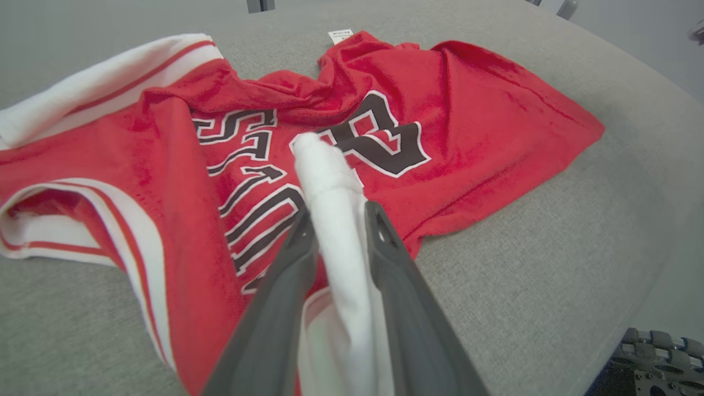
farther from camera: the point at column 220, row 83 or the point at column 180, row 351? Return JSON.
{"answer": "point at column 220, row 83"}

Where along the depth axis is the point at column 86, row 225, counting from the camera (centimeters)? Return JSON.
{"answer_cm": 14.1}

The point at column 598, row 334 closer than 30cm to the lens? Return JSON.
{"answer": true}

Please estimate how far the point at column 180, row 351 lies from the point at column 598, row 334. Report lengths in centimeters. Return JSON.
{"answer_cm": 22.6}

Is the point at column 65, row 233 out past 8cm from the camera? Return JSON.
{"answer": true}

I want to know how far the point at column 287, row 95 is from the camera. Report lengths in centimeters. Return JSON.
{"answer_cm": 18.2}

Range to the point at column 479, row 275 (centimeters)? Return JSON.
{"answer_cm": 16.4}

